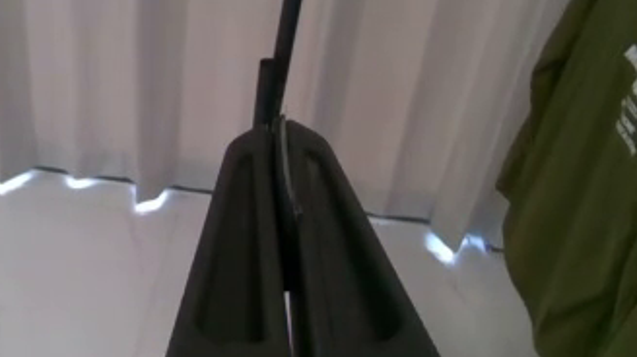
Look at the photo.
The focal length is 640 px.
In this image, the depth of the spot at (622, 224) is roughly 730 millimetres.
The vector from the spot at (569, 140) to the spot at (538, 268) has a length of 183 millimetres.
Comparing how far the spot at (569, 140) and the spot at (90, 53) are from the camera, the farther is the spot at (90, 53).
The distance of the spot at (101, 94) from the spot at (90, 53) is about 117 millimetres.
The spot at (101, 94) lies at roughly 1559 millimetres from the camera.
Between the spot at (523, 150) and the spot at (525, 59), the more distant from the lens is the spot at (525, 59).
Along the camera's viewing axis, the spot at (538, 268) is 918 millimetres out.
